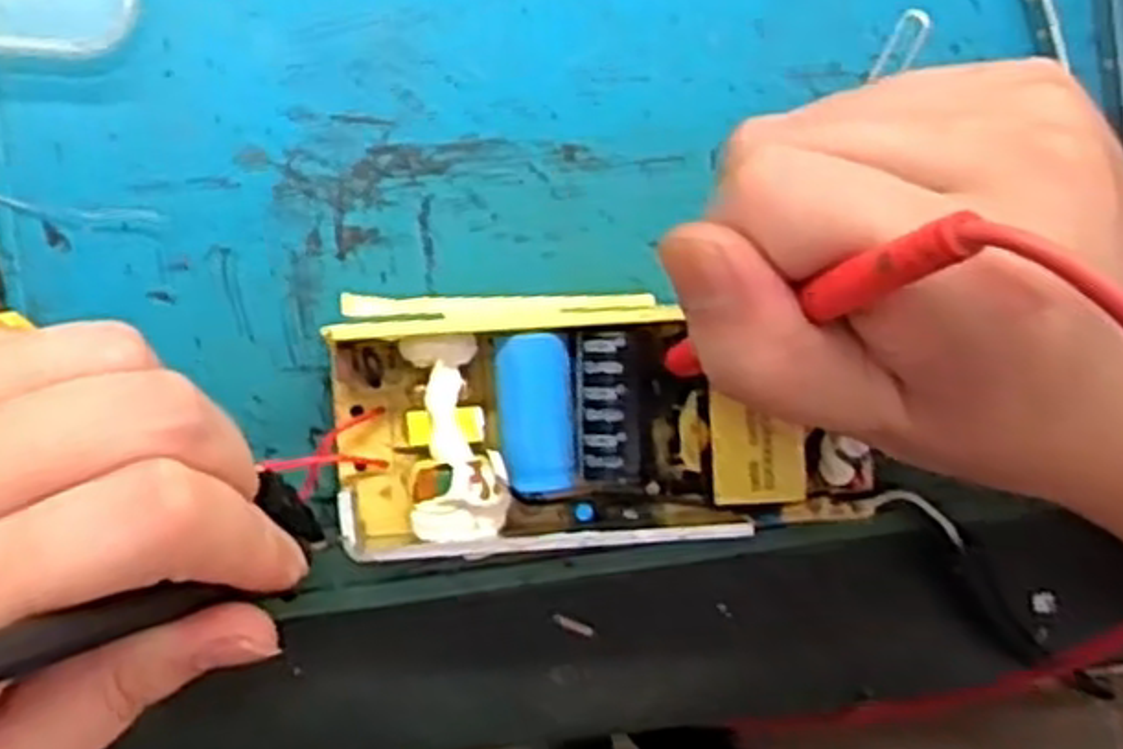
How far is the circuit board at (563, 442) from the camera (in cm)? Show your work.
Opposite edges: (336, 476), (874, 456)
Actual span ≈ 12.9 cm
Apparent span = √((874 - 336)² + (476 - 456)²) = 538 px
Focal length ≈ 1240 px
Depth = focal length × actual span / apparent span = 1240 × 12.9 / 538 = 29.7 cm
